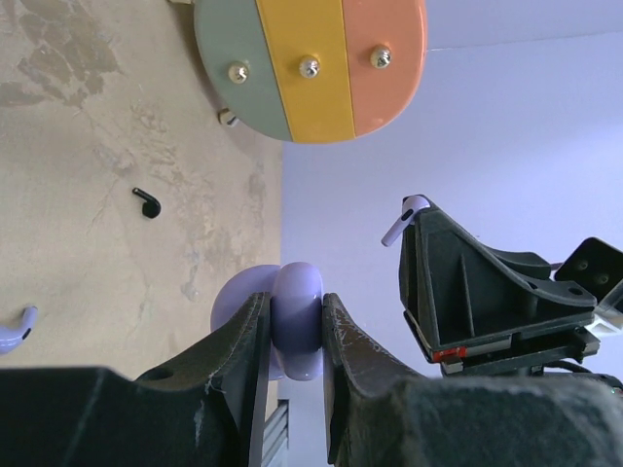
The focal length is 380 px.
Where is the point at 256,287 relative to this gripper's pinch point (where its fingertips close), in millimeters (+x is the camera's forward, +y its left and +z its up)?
(15, 18, 3)

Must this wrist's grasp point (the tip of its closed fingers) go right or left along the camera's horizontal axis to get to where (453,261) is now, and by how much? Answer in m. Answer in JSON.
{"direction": "right", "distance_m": 0.083}

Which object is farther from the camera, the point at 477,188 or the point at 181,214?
the point at 477,188

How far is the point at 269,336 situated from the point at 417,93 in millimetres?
747

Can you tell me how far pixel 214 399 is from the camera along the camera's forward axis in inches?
2.45

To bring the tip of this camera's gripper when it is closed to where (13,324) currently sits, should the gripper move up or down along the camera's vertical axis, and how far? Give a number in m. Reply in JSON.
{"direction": "down", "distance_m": 0.027}

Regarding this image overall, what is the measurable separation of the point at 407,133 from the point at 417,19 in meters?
0.420

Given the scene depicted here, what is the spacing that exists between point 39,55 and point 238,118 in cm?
24.1

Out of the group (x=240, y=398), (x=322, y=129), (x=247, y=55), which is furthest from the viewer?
(x=322, y=129)

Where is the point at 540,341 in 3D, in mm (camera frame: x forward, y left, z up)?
(226, -135, -63)

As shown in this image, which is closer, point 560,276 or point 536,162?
point 560,276

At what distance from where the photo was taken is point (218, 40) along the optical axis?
385 mm

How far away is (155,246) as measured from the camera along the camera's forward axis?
0.358 m

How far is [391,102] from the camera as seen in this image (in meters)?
0.429

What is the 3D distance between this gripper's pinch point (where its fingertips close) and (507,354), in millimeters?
149

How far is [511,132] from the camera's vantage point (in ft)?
2.397

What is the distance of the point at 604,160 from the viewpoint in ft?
2.296

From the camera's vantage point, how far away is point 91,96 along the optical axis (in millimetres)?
280

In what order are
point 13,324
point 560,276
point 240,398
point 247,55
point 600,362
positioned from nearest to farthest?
point 240,398
point 13,324
point 560,276
point 247,55
point 600,362

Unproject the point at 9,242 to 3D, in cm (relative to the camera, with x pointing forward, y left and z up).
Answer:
(21.8, 17.9, -0.3)

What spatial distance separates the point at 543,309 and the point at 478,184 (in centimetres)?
56.5

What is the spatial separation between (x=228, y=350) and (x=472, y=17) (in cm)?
77.7

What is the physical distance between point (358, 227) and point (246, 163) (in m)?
0.279

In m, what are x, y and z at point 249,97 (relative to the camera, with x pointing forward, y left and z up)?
(0.435, 0.077, 0.160)

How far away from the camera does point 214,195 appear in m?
0.479

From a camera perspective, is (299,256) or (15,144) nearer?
(15,144)

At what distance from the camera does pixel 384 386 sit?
2.57 inches
